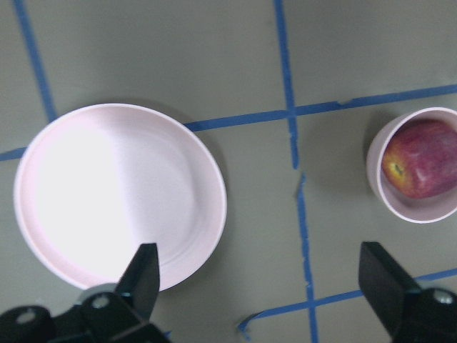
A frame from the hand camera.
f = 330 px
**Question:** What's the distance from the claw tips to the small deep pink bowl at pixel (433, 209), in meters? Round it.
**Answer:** Approx. 0.29 meters.

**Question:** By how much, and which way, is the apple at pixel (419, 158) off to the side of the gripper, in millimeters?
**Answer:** Right by 165 millimeters.

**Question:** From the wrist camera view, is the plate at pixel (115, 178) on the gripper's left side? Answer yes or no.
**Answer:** Yes.

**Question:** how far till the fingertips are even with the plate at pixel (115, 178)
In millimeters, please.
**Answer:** Approx. 178 millimeters.

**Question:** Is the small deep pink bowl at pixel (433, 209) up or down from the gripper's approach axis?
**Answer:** Down.

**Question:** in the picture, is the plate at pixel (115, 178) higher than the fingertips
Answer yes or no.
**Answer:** Yes.

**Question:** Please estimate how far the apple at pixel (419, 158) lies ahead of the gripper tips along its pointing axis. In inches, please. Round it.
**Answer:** Approx. 7 inches.

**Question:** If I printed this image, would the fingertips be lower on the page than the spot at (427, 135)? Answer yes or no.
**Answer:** Yes.

